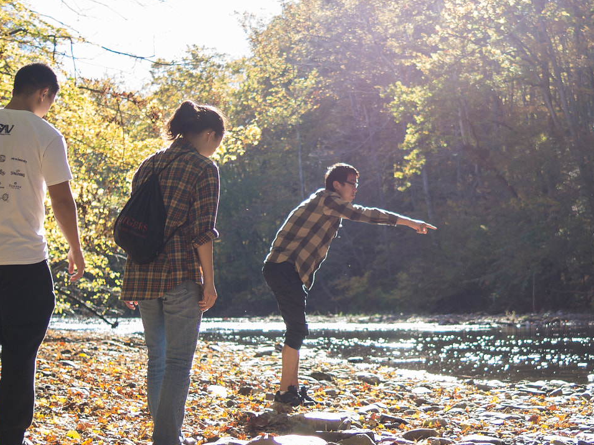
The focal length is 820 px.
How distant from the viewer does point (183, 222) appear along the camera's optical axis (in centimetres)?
427

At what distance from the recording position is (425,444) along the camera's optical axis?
194 inches

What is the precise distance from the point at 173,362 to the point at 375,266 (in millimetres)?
36819

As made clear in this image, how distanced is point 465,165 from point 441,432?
3393cm

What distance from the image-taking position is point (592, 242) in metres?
27.2

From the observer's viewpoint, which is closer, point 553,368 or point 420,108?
point 553,368

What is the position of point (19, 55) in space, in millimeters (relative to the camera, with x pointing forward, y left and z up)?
(10105, 3180, 1955)

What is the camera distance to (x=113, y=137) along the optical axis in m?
12.6

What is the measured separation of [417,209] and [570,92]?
41.2 ft

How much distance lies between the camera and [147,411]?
5816mm

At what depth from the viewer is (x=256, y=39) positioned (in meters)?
15.7

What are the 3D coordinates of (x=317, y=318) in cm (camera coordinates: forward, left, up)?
(3225, -85, -375)

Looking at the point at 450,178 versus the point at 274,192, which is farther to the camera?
the point at 274,192

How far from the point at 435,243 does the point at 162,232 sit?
34156 millimetres

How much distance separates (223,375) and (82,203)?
5853 mm

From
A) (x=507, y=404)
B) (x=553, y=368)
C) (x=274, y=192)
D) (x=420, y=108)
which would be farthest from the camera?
(x=274, y=192)

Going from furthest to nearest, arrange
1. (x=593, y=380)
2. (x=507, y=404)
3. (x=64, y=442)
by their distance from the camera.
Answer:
(x=593, y=380) > (x=507, y=404) > (x=64, y=442)

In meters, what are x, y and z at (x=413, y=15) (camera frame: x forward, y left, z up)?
(37.97, -5.46, 9.72)

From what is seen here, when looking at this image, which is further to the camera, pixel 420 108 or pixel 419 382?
pixel 420 108

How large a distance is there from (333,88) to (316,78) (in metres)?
1.70

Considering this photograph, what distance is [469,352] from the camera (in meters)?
14.3

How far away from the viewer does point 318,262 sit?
21.6 ft

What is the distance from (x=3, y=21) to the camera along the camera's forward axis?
32.1 feet
